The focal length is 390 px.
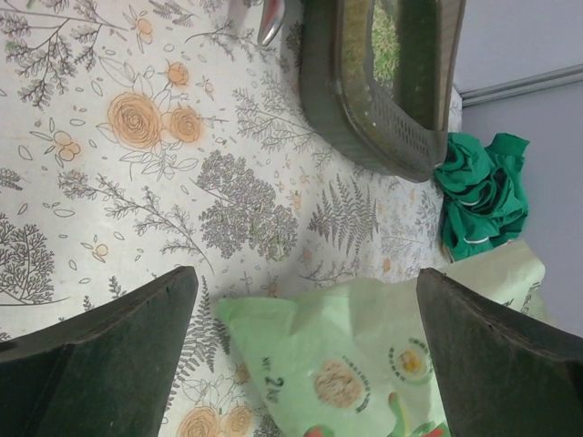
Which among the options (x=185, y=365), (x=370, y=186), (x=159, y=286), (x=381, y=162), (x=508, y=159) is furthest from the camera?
(x=508, y=159)

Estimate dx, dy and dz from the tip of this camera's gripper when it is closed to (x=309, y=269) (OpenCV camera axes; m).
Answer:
(0.013, 0.034, 0.266)

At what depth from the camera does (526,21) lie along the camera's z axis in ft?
2.185

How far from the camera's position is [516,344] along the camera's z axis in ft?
0.245

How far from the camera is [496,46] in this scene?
0.739 m

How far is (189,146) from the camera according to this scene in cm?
31.2

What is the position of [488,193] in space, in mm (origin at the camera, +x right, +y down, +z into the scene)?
(365, -46, 704)

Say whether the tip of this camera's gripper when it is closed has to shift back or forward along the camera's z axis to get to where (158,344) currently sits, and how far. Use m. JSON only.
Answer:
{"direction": "back", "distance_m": 0.036}

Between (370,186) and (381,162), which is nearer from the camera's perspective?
(381,162)

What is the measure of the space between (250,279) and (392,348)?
13.6cm

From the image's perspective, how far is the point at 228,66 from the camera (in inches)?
13.63

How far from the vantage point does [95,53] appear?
0.260 m

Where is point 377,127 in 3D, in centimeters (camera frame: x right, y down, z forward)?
(8.8, -9.2, 39.3)

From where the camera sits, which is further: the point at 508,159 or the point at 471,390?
the point at 508,159

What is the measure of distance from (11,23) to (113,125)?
73 mm

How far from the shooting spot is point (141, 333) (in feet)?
0.336

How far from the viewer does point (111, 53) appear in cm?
26.8

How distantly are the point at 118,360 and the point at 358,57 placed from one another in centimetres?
34.3

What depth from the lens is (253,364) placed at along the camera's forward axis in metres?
0.299

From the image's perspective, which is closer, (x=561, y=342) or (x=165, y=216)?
(x=561, y=342)

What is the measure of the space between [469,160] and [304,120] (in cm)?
36.8

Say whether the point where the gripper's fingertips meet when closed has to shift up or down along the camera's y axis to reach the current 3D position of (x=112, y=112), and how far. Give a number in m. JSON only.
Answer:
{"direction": "up", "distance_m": 0.091}

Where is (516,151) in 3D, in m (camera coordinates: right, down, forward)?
(0.452, -0.135, 0.761)

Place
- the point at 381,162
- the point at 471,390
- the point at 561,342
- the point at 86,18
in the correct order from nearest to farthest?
the point at 561,342 → the point at 471,390 → the point at 86,18 → the point at 381,162

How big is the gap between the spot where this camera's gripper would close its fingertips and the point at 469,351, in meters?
0.066

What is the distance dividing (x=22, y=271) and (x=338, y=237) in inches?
12.35

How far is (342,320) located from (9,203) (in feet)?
0.728
